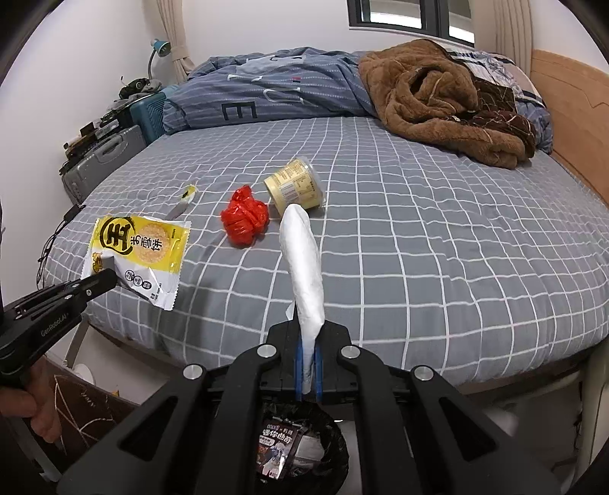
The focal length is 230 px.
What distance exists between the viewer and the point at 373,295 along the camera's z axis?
239mm

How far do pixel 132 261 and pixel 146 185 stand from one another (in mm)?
481

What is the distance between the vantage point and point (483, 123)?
49.0cm

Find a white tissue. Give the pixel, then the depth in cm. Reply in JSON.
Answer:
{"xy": [304, 259], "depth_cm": 11.1}

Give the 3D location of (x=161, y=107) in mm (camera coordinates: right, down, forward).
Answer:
(-796, -751, 905)

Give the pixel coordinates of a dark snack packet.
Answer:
(277, 449)

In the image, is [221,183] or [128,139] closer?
[221,183]

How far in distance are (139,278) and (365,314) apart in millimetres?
222

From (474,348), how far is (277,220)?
32.1cm

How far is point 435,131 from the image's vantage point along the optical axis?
548 millimetres

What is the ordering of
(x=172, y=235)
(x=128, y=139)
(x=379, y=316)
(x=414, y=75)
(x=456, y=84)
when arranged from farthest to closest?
(x=128, y=139)
(x=414, y=75)
(x=456, y=84)
(x=379, y=316)
(x=172, y=235)

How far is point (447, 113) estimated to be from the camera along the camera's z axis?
0.57 meters

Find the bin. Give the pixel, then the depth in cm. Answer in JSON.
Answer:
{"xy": [304, 449], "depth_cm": 42.9}

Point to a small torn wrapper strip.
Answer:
(187, 198)

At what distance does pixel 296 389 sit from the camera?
0.215ft

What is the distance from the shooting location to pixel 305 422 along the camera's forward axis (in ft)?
1.35

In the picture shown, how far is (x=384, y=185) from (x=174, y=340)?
41.6 centimetres

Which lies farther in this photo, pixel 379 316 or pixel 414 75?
pixel 414 75

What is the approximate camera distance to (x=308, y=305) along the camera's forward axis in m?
0.10

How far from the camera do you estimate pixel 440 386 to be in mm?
58

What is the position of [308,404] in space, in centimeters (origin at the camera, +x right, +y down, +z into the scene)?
(-0.3, 30.1, 37.8)

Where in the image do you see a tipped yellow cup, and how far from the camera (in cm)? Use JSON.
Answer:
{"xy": [295, 185], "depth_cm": 31.8}

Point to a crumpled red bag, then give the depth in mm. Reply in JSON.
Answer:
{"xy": [245, 219], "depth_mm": 303}
